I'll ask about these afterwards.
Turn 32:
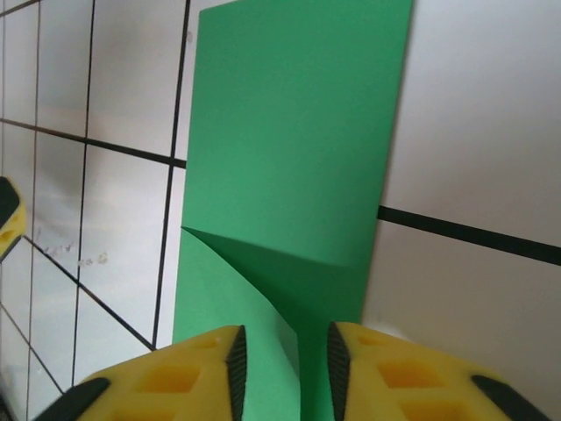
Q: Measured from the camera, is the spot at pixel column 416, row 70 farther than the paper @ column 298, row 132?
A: No
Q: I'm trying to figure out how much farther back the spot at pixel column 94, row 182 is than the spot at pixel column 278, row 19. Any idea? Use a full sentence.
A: Relative to the camera, the spot at pixel column 94, row 182 is deeper than the spot at pixel column 278, row 19 by 0.10 m.
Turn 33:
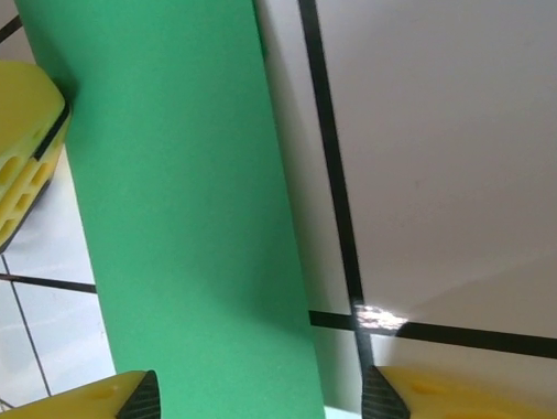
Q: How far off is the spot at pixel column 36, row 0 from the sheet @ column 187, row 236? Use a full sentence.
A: The spot at pixel column 36, row 0 lies at a distance from the sheet @ column 187, row 236 of about 0.09 m.
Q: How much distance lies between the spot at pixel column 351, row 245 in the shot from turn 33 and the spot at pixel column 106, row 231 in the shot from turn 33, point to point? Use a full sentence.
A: The spot at pixel column 106, row 231 in the shot from turn 33 lies at a distance from the spot at pixel column 351, row 245 in the shot from turn 33 of about 0.09 m.
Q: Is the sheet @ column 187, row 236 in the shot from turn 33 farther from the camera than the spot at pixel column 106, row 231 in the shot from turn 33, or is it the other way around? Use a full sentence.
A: Of the pair the sheet @ column 187, row 236 in the shot from turn 33 and the spot at pixel column 106, row 231 in the shot from turn 33, the one farther out is the spot at pixel column 106, row 231 in the shot from turn 33.
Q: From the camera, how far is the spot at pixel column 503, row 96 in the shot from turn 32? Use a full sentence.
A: Relative to the camera, the spot at pixel column 503, row 96 in the shot from turn 32 sits at a depth of 0.08 m.
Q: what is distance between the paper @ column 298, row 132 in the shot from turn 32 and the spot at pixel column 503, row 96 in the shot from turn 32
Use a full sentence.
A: Taking depth into account, the paper @ column 298, row 132 in the shot from turn 32 and the spot at pixel column 503, row 96 in the shot from turn 32 are 0.06 m apart.
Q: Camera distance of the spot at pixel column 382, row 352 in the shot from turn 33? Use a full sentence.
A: The spot at pixel column 382, row 352 in the shot from turn 33 appears at a camera distance of 0.10 m.
